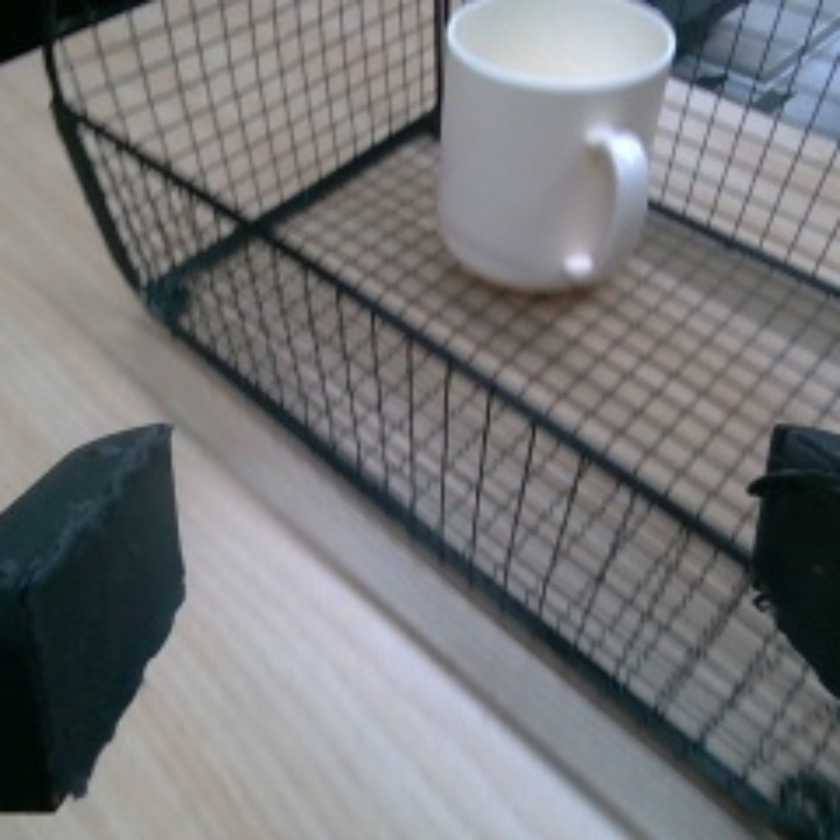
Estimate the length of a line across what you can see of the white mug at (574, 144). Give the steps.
Physical span ≈ 7.6 cm
Opposite edges: (443, 138), (650, 149)
Apparent span = √((650 - 443)² + (149 - 138)²) = 207 px
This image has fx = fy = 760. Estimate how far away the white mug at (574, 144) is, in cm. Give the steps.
Depth = focal length · physical span / apparent span = 760 · 7.6 / 207 = 27.9 cm
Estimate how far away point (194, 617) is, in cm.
24.9
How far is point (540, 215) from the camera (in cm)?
27.8
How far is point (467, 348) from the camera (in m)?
0.31
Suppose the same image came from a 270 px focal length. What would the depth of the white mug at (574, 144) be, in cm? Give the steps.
Depth = focal length · physical span / apparent span = 270 · 7.6 / 207 = 9.9 cm
